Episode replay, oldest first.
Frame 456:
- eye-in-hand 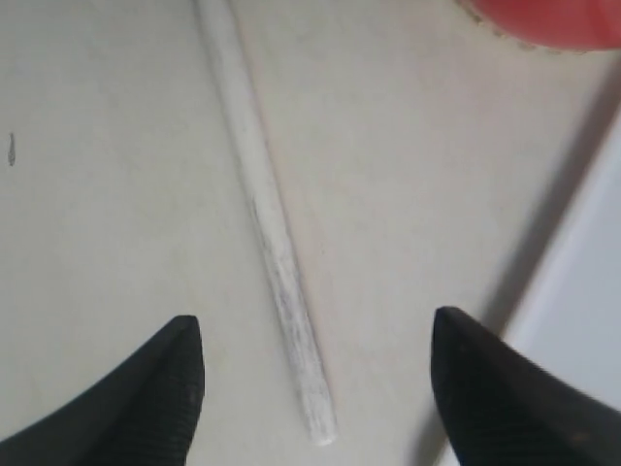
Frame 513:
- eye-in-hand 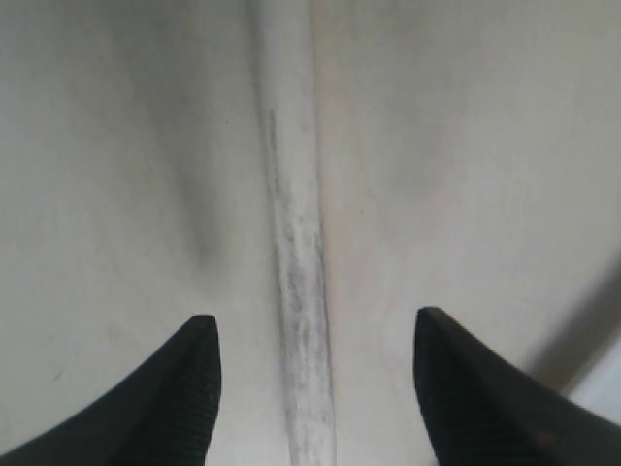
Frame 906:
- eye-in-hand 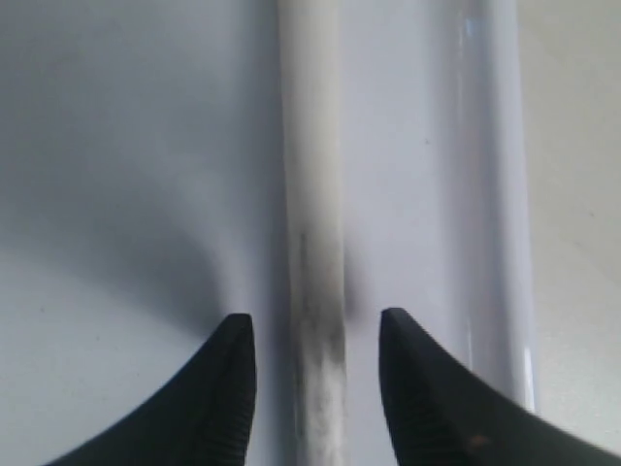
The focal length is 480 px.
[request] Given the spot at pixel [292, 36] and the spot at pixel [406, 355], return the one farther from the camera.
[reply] The spot at pixel [292, 36].
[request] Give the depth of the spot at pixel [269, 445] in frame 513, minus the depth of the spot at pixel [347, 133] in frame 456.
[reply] -64 millimetres.
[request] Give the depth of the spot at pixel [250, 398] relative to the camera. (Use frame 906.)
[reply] 111 millimetres.
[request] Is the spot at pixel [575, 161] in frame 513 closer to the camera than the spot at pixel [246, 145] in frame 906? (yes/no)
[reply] No.
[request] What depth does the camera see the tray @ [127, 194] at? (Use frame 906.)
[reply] 121 millimetres.
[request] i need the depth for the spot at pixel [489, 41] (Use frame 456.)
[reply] 225 millimetres.
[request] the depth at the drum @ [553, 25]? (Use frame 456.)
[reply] 187 millimetres.
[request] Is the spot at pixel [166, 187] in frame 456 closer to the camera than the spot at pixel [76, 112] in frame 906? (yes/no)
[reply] No.
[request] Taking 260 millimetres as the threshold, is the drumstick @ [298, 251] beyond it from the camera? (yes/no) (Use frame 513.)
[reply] No.
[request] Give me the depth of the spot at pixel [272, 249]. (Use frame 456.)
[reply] 211 millimetres.
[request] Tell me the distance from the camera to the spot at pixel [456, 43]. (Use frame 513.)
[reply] 134 millimetres.
